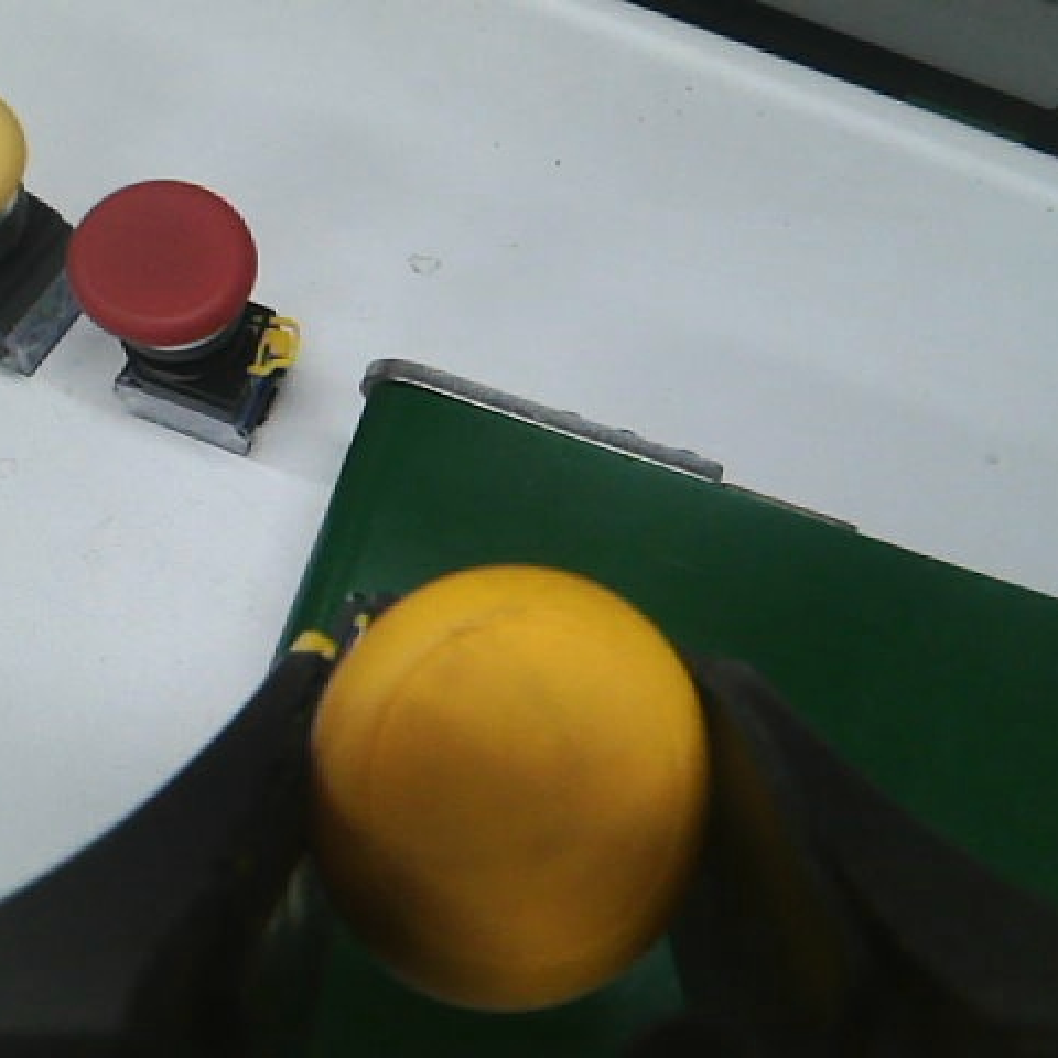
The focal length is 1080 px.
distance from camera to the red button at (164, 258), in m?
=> 0.23
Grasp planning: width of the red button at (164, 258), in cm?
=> 4
